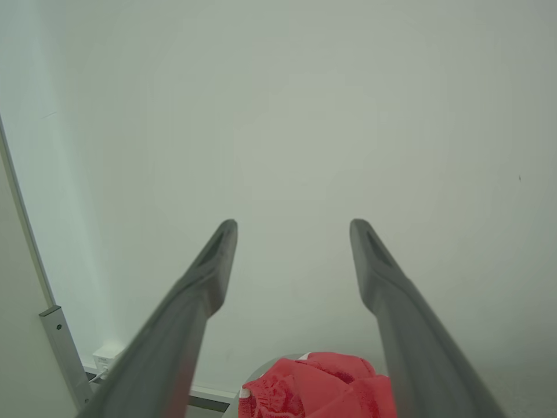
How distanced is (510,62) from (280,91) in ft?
1.230

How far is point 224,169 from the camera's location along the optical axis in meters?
0.604

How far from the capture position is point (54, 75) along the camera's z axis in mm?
710

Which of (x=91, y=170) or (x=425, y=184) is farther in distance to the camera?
(x=91, y=170)

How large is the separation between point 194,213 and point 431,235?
0.492 metres

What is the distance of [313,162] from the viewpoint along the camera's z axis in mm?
541

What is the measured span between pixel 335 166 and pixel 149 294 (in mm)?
578

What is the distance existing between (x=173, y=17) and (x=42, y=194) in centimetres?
52.1

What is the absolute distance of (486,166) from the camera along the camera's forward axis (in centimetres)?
44.6

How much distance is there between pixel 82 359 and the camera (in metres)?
0.793

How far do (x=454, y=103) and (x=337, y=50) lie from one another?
0.216 metres

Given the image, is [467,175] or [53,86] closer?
[467,175]

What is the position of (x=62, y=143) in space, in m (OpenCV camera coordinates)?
(-0.565, -0.172, 0.744)

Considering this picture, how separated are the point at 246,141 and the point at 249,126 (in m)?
0.030

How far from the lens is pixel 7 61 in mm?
638

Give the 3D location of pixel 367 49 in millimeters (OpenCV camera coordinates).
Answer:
(151, -271, 478)

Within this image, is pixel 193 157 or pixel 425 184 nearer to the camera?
pixel 425 184

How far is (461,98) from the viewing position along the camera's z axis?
1.460 feet

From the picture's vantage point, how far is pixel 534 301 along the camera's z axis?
0.448m

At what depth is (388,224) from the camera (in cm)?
51.2

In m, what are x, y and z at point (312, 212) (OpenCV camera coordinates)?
(0.068, 0.007, 0.558)
